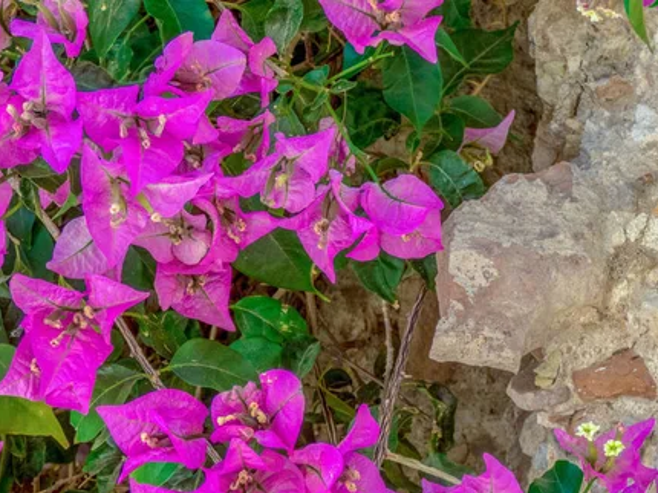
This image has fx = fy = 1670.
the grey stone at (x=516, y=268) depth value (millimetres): 604
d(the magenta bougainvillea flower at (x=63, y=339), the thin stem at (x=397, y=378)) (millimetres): 147
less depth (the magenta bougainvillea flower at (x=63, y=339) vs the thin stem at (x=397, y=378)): magenta bougainvillea flower
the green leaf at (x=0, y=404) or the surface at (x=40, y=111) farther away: green leaf at (x=0, y=404)
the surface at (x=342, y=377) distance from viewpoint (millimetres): 699
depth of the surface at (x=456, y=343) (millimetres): 609
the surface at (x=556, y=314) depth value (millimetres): 615
